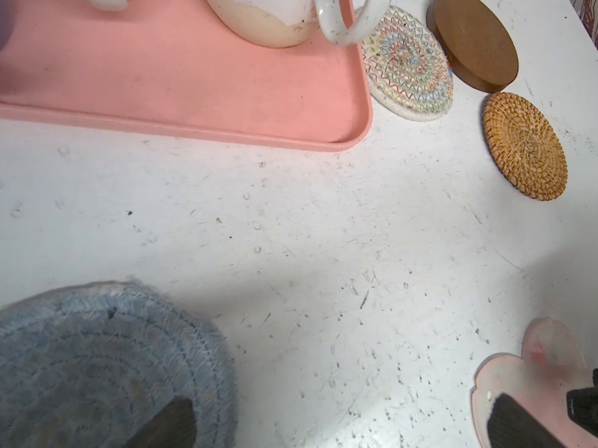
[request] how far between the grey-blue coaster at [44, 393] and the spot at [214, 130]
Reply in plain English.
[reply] Approximately 127mm.
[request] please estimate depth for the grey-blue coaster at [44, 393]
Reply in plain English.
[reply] Roughly 132mm.
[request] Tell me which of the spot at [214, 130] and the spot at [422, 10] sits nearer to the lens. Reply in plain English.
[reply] The spot at [214, 130], I think.
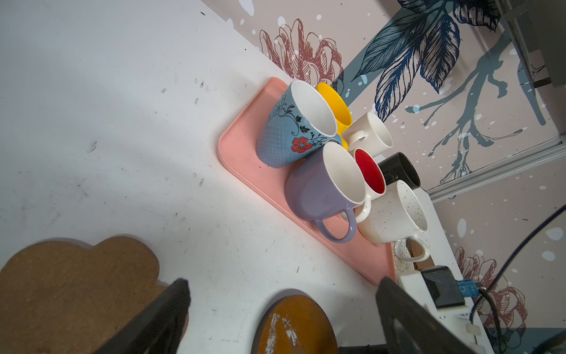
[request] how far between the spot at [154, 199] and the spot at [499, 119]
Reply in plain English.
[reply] Approximately 886mm.
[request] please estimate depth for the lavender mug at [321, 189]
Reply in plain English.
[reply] Roughly 246mm.
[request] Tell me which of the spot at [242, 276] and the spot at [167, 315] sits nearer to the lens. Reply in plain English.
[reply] The spot at [167, 315], I think.
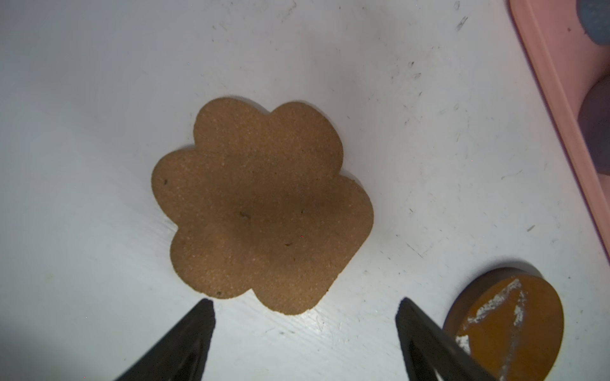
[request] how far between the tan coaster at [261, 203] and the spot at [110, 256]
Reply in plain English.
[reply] Approximately 87mm.
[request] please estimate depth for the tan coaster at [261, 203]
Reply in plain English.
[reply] Roughly 124mm.
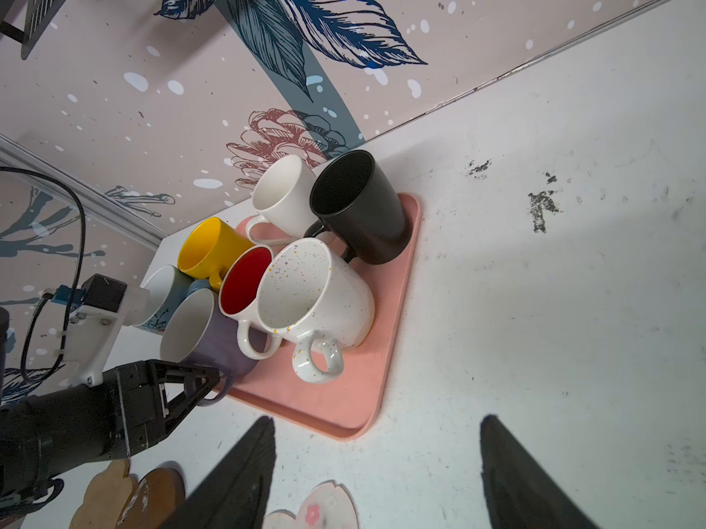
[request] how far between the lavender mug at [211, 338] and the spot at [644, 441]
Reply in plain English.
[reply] Approximately 376mm.
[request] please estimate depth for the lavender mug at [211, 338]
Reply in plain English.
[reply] Roughly 340mm.
